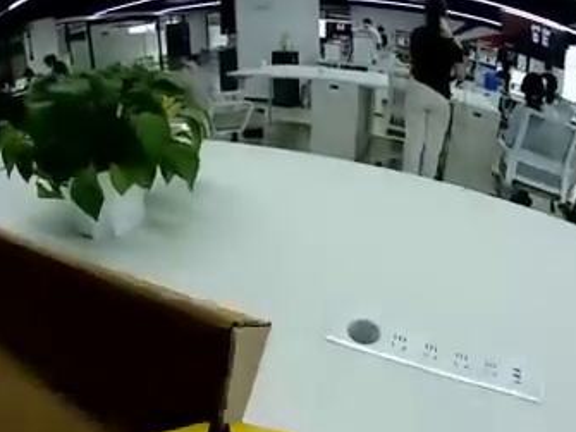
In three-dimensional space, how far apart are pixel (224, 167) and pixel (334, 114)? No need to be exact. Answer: 2313 millimetres.
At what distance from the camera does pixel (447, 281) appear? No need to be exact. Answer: 508 millimetres.
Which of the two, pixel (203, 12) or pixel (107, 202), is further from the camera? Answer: Pixel (203, 12).
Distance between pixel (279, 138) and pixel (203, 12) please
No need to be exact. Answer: 3175 millimetres.
